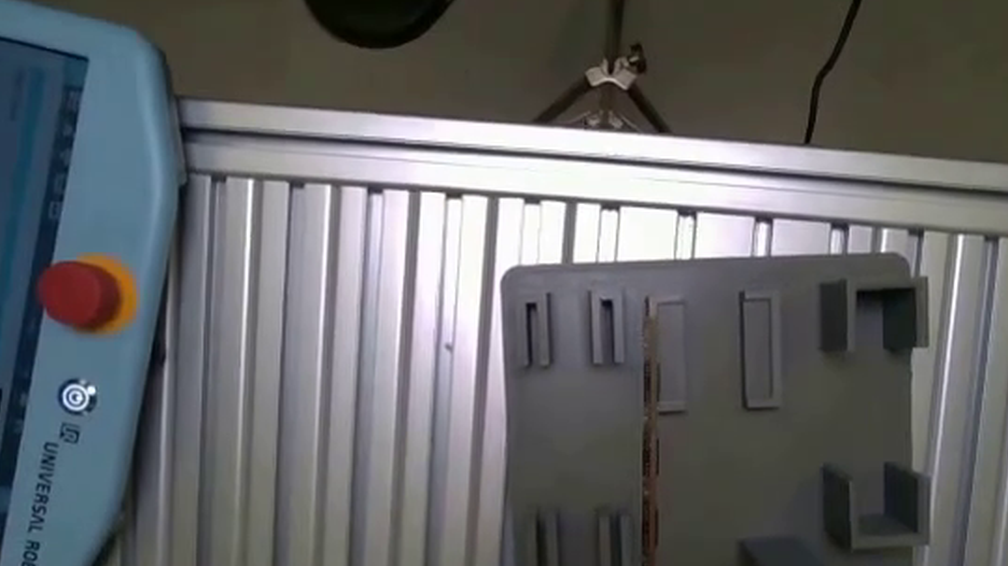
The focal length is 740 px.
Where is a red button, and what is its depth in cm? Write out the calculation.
Position in the image: (75, 292)
Edges: (79, 262), (79, 327)
Size in the image = 327 - 262 = 65 px
Physical size ≈ 2.9 cm
Distance = focal length · physical size / size in the image = 740 · 2.9 / 65 = 33.0 cm
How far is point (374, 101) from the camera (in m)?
1.155
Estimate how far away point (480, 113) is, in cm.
115.8
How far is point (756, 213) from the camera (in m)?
0.374
